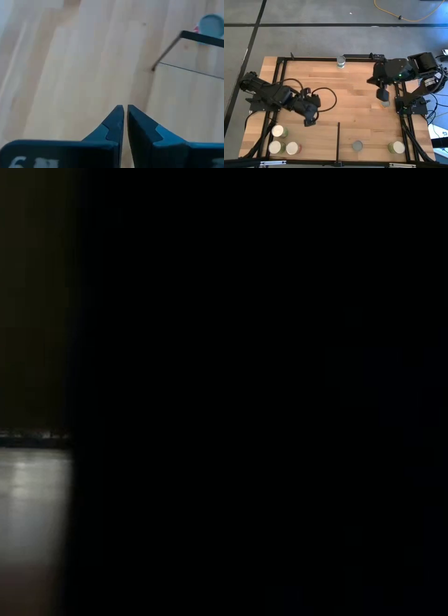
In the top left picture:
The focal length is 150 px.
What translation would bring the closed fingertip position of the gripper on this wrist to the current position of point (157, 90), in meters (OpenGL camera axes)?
(0.090, 0.006, -0.215)

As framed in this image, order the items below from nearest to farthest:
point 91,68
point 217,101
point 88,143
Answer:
1. point 88,143
2. point 217,101
3. point 91,68

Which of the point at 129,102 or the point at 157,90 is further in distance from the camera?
the point at 129,102

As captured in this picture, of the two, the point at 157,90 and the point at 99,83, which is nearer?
the point at 157,90

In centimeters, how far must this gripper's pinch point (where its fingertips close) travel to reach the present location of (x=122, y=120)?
3.1

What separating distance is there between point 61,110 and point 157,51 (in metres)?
0.284

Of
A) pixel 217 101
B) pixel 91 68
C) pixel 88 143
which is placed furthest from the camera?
pixel 91 68

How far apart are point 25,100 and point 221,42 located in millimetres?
419

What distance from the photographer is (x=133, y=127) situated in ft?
0.274

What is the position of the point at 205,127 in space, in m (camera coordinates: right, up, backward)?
(0.191, -0.090, -0.309)

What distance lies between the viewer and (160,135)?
6.3 cm

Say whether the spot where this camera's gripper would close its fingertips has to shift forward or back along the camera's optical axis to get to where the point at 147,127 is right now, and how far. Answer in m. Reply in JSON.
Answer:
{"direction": "back", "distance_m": 0.040}

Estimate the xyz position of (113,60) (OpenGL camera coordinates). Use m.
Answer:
(0.003, 0.061, -0.387)

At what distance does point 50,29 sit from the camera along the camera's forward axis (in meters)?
0.407

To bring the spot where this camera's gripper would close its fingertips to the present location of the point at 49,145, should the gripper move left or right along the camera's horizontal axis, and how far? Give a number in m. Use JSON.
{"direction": "left", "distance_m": 0.023}

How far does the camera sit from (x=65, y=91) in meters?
0.379

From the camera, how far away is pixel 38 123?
1.209ft

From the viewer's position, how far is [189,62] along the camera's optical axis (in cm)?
37.9

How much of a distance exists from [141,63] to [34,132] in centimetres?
31.5

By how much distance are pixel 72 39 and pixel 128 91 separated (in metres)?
0.203

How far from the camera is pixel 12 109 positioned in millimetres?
376

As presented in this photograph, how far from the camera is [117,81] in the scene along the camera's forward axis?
0.378 meters

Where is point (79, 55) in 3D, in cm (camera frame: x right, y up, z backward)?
(-8.5, 7.5, -39.2)

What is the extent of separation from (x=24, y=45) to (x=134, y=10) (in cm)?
31.1

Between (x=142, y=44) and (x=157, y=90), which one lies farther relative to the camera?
(x=142, y=44)

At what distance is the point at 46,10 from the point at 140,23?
26.1cm

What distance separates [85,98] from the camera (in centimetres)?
37.4
